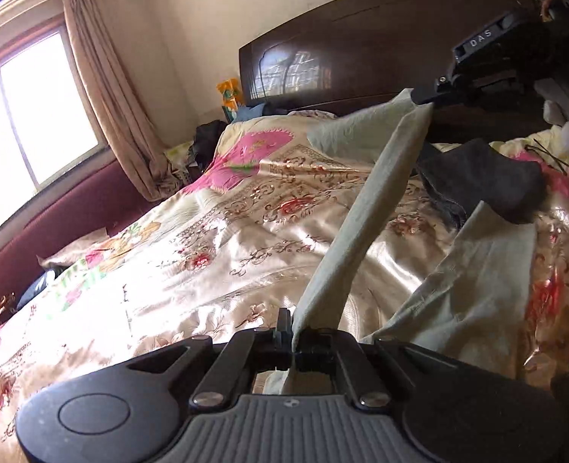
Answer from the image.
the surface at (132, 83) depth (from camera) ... 1765 mm
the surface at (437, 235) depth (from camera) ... 425 mm
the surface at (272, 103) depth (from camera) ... 1295 mm
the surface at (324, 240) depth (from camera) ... 539 mm
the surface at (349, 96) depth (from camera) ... 981 mm
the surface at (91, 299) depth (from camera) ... 628 mm
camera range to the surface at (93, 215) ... 1702 mm
